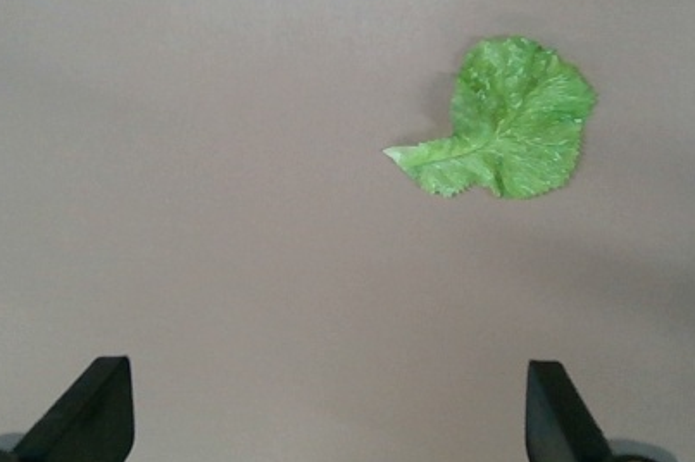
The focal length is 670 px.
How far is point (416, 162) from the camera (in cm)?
56.0
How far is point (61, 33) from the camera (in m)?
0.608
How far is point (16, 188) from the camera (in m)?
0.640
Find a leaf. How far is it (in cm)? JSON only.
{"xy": [521, 107], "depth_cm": 53.3}
